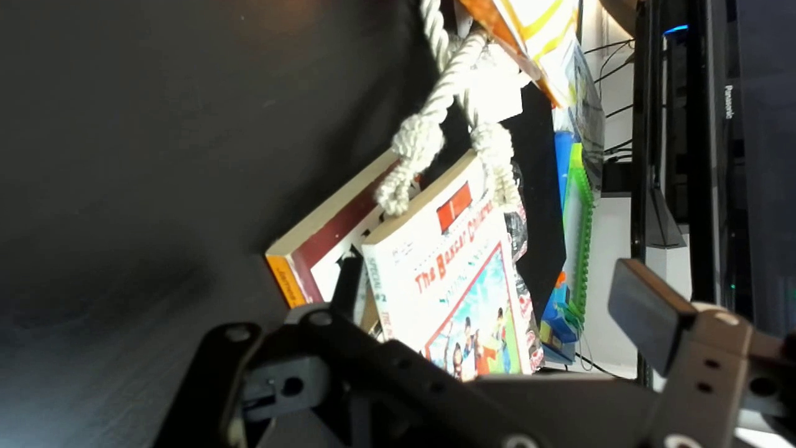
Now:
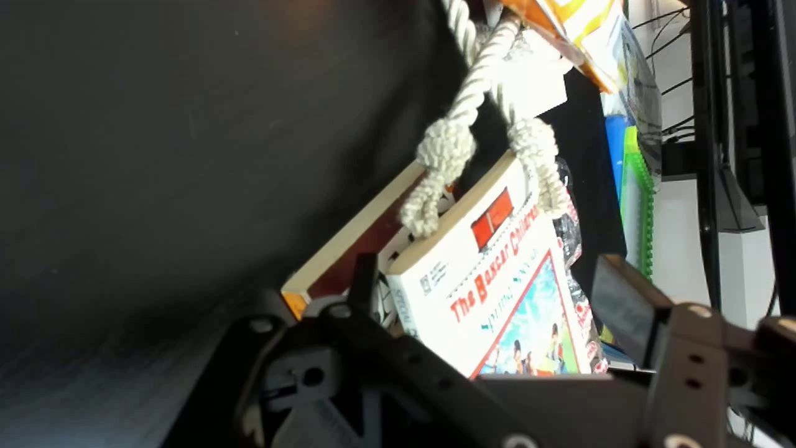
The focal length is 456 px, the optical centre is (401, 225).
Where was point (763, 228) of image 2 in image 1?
[685, 245]
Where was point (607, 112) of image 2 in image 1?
[556, 128]
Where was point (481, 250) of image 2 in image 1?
[443, 233]
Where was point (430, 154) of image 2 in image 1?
[404, 144]
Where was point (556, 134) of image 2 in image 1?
[513, 138]
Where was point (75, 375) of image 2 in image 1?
[85, 308]
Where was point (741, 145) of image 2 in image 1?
[671, 171]
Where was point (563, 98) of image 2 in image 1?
[519, 110]
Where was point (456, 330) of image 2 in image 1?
[418, 299]
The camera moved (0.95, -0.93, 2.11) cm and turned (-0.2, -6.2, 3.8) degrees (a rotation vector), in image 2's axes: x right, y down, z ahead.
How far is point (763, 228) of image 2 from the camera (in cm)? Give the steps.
Same point in image 1: (685, 245)
Lens distortion: small
With the camera's turn undone = (685, 245) rotated by (0.2, 6.2, -3.8) degrees = (759, 223)
Shift in y = 223 - 228 = -5 px, too small to triangulate
Estimated depth ≈ 82.9 cm
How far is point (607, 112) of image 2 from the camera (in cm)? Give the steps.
Same point in image 1: (556, 128)
Lens distortion: small
With the camera's turn undone = (556, 128) rotated by (0.2, 6.2, -3.8) degrees = (606, 110)
Shift in y = 110 - 112 = -2 px, too small to triangulate
Estimated depth ≈ 74.0 cm
